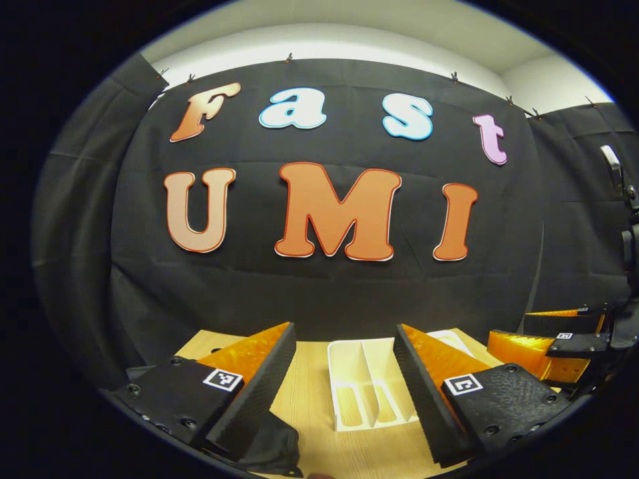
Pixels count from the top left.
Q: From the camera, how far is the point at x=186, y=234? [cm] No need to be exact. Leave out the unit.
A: 67
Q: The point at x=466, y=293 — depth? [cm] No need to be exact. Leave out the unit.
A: 68
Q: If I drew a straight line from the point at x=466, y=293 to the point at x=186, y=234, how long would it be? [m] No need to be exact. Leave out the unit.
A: 1.11
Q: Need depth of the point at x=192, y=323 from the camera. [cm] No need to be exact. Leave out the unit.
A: 74
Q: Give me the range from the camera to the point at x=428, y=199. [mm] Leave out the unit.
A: 637
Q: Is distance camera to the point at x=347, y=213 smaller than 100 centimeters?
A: Yes.
